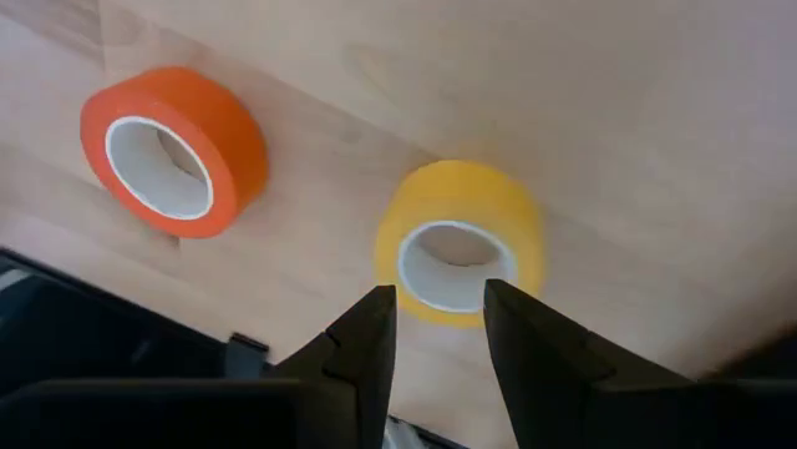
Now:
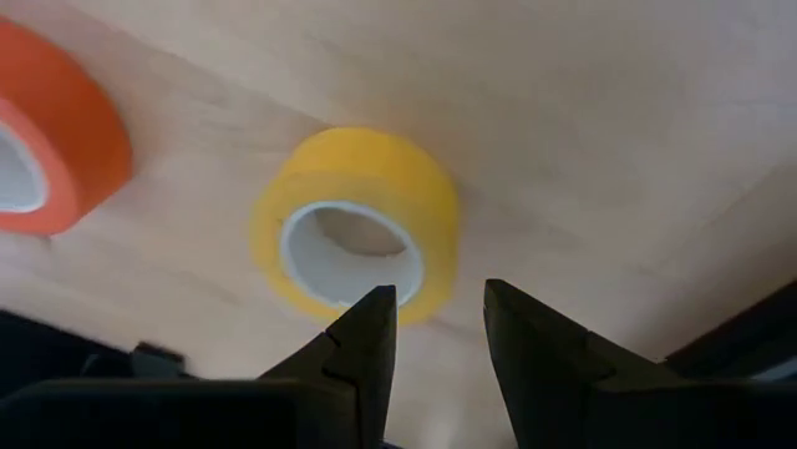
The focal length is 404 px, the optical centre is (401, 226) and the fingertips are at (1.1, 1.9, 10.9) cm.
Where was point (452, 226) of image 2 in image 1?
[539, 241]
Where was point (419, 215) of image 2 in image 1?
[513, 232]
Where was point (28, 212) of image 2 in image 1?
[190, 220]
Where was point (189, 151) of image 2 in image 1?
[320, 176]
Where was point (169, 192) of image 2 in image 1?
[299, 210]
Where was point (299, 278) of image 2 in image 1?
[409, 286]
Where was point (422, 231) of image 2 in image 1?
[516, 246]
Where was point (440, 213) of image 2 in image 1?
[529, 231]
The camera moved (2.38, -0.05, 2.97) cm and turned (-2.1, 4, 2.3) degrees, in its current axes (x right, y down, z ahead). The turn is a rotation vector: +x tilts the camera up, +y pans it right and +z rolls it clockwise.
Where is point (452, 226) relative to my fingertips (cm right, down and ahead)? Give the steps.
In image 1: (539, 241)
Lens distortion: small
With the camera's turn undone = (539, 241) rotated by (2.1, -4, -2.3) degrees = (508, 221)
Disparity in x = 508 - 452 = 56 px
Pixels from centre = 508 - 401 = 107 px
Depth = (focal length * move right - pixels from centre * move ahead) / disparity = (404 * 2.38 - 107 * 2.97) / 56 = (961.52 - 317.79) / 56 = 643.73 / 56 = 11.5 cm
Right of the camera = (x - centre x) * depth / focal length = (452 - 401) * 11.5 / 404 = 1.5 cm
Down from the camera = (y - centre y) * depth / focal length = (226 - 226) * 11.5 / 404 = 0.0 cm
Offset = (right, down, depth) - fingertips = (1.5, 0.0, 11.5) - (1.1, 1.9, 10.9) = (0.4, -1.9, 0.6) cm
Between the fingers? maybe
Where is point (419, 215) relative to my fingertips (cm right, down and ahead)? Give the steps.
In image 1: (513, 232)
Lens distortion: small
With the camera's turn undone = (513, 232) rotated by (2.1, -4, -2.3) degrees = (483, 213)
Disparity in x = 483 - 419 = 64 px
Pixels from centre = 483 - 401 = 82 px
Depth = (focal length * move right - pixels from centre * move ahead) / disparity = (404 * 2.38 - 82 * 2.97) / 64 = (961.52 - 243.54) / 64 = 717.98 / 64 = 11.2 cm
Right of the camera = (x - centre x) * depth / focal length = (419 - 401) * 11.2 / 404 = 0.5 cm
Down from the camera = (y - centre y) * depth / focal length = (215 - 226) * 11.2 / 404 = -0.3 cm
Offset = (right, down, depth) - fingertips = (0.5, -0.3, 11.2) - (1.1, 1.9, 10.9) = (-0.6, -2.2, 0.3) cm
Between the fingers? no
